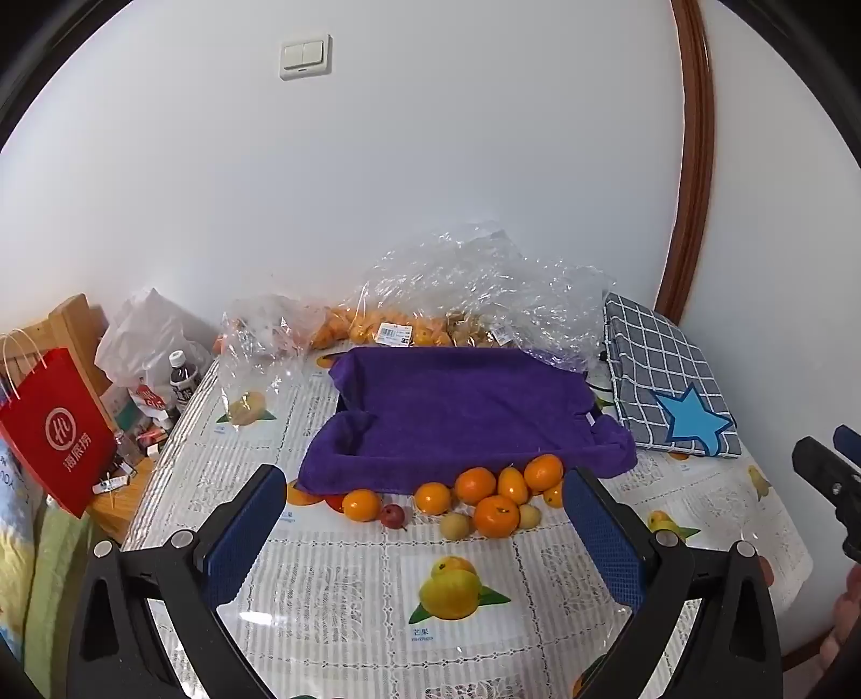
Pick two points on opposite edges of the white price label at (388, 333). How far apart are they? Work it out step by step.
Real size: about 5.8 cm
Edges: (376, 332), (410, 337)
Size in pixels = sqrt((410 - 376)^2 + (337 - 332)^2) = 34 px
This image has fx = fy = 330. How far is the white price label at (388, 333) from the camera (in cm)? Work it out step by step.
Distance = focal length * real size / size in pixels = 330 * 5.8 / 34 = 56.3 cm
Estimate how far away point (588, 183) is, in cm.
51.3
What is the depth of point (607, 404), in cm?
45.0
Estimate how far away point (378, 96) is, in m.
0.406
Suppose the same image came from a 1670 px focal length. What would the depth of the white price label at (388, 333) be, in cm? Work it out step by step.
Distance = focal length * real size / size in pixels = 1670 * 5.8 / 34 = 284.9 cm
